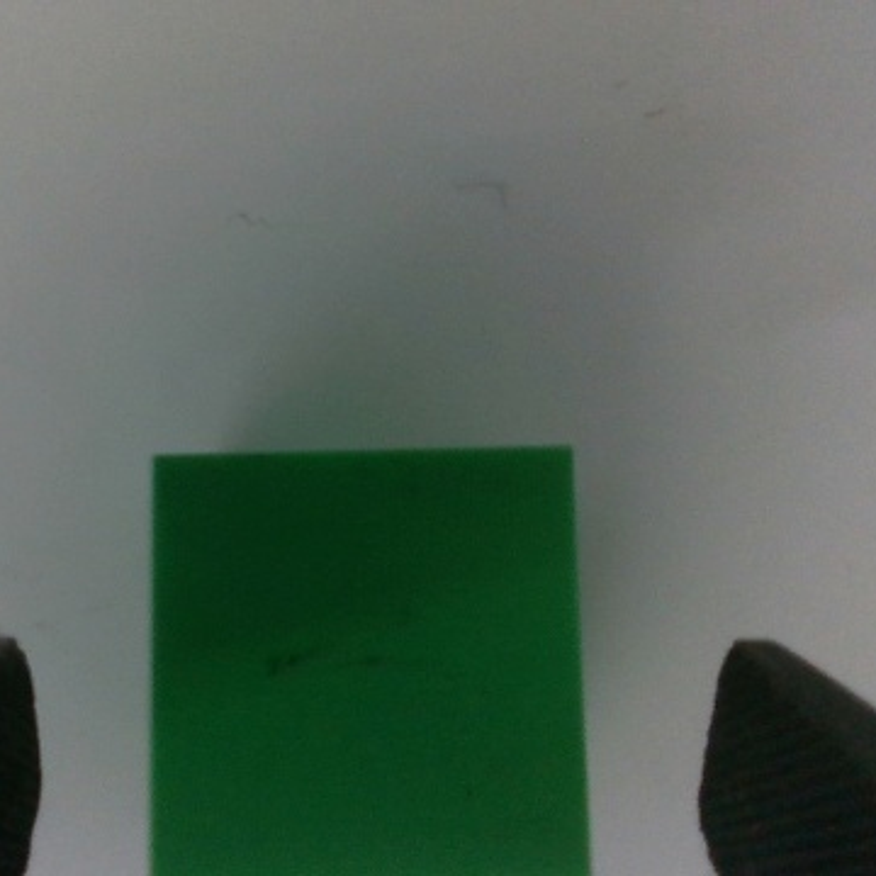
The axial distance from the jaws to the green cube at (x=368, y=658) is 1.3 centimetres.
